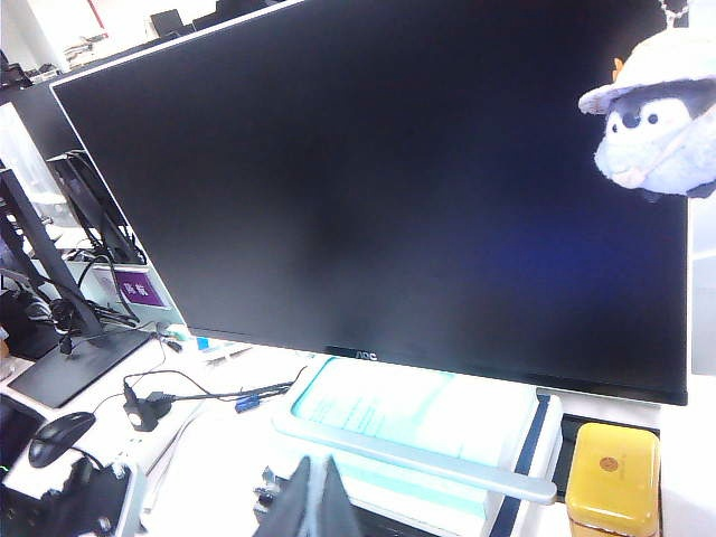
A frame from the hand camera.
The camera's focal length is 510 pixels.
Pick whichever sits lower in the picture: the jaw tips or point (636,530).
Point (636,530)
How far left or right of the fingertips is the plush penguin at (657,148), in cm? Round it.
Right by 13 centimetres
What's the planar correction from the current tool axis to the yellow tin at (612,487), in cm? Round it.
Right by 19 centimetres; down by 25 centimetres
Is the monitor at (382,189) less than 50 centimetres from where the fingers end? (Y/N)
Y
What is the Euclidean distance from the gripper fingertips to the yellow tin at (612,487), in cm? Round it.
36 centimetres
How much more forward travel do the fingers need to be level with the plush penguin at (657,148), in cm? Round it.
16 centimetres
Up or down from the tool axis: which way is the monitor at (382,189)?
Down
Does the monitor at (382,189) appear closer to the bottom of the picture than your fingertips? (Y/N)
N
